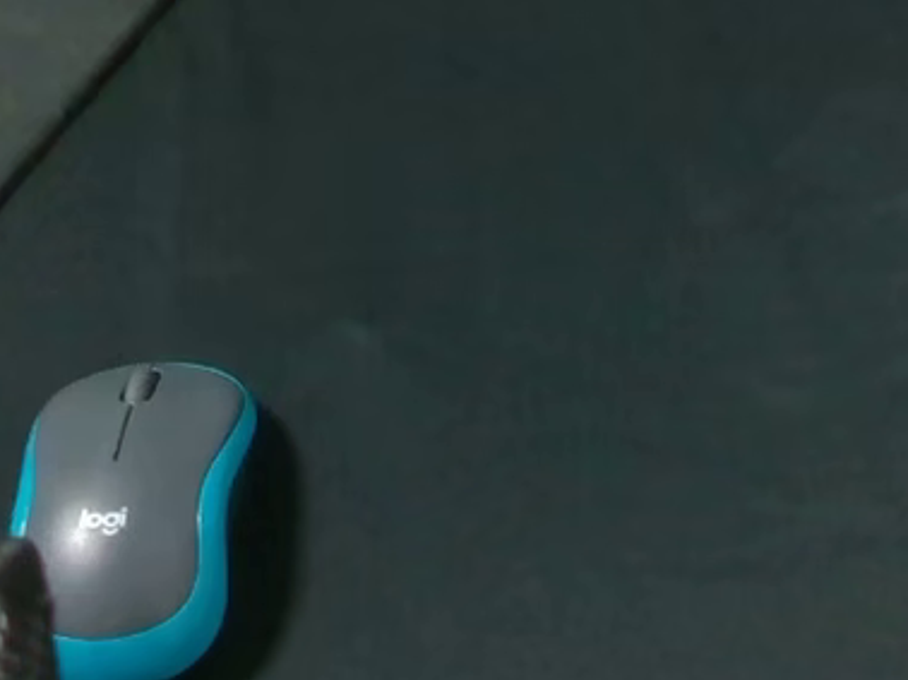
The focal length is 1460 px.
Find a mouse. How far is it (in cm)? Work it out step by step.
Pixel: (135, 448)
Opposite edges: (12, 509), (226, 543)
Size in pixels = sqrt((226 - 12)^2 + (543 - 509)^2) = 217 px
True size ≈ 5.4 cm
Distance from the camera = focal length * true size / size in pixels = 1460 * 5.4 / 217 = 36.3 cm
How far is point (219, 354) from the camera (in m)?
0.438
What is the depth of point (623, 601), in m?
0.390
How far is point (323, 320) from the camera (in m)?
0.447
